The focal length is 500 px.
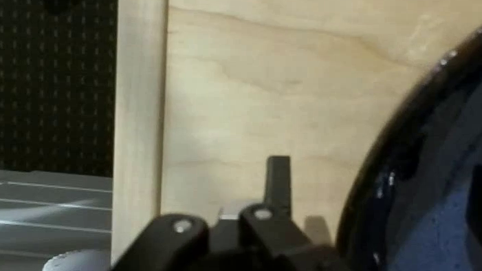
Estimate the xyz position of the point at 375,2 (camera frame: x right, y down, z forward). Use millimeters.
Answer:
(50, -50, 184)

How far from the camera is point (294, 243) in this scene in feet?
0.362

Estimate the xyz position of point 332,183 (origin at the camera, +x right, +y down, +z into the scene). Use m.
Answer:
(0.036, 0.019, 0.195)

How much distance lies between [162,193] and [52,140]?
840 millimetres

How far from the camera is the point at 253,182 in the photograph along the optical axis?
20.1cm

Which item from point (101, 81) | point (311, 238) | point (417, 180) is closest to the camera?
point (417, 180)

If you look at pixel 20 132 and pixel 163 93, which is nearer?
pixel 163 93

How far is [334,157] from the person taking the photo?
19.4 cm

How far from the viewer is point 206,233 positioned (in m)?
0.117

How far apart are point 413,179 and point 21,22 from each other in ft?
3.071

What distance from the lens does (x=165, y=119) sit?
0.673ft

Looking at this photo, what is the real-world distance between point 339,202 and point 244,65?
0.065 meters

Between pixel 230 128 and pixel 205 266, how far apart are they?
0.092 meters

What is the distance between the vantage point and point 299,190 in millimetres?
198

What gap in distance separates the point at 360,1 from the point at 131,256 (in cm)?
12.7

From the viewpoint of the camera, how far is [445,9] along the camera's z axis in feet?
0.589

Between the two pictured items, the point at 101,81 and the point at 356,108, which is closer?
the point at 356,108

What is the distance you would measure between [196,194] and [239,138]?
0.029 metres

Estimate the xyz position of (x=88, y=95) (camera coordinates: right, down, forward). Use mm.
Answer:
(-278, -73, 965)

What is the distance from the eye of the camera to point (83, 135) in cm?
97.8

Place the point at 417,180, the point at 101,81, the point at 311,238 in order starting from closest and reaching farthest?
the point at 417,180 → the point at 311,238 → the point at 101,81

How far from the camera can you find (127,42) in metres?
0.204

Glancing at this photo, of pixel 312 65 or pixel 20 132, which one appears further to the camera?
pixel 20 132
